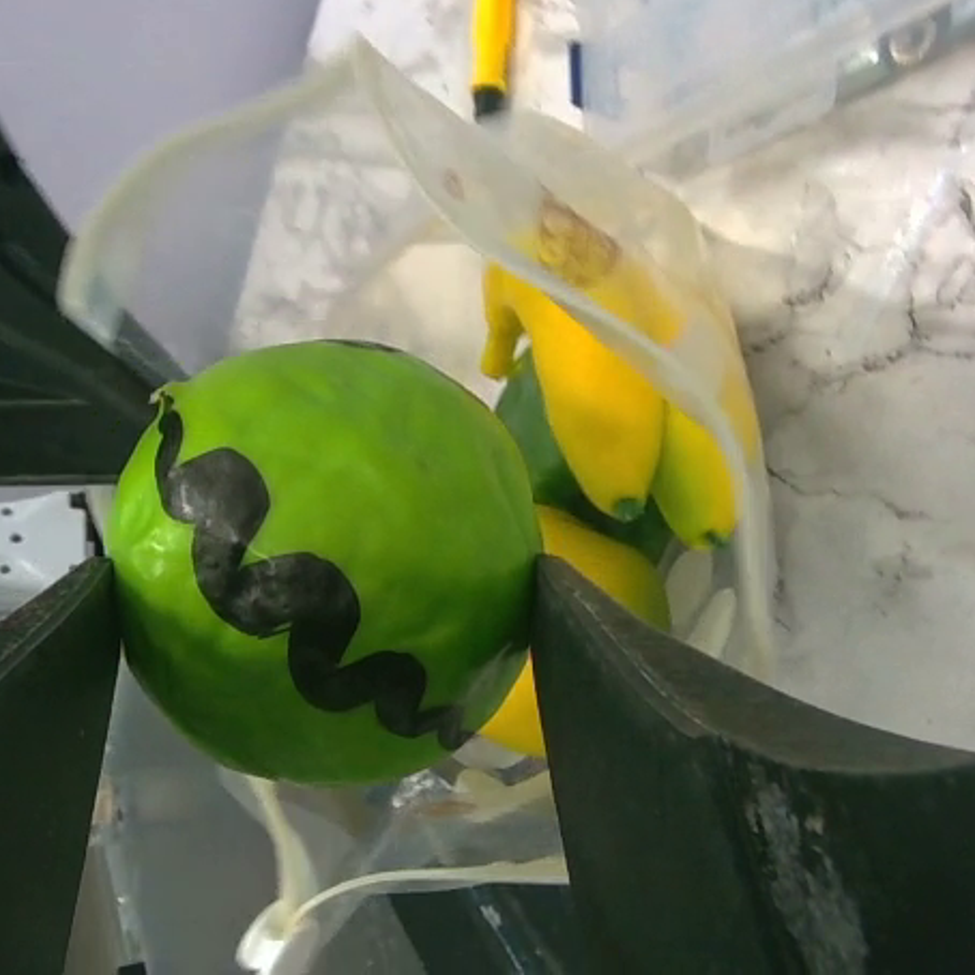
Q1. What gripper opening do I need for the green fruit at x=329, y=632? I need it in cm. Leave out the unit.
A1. 6.8

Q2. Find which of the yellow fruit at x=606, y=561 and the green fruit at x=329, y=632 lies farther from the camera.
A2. yellow fruit

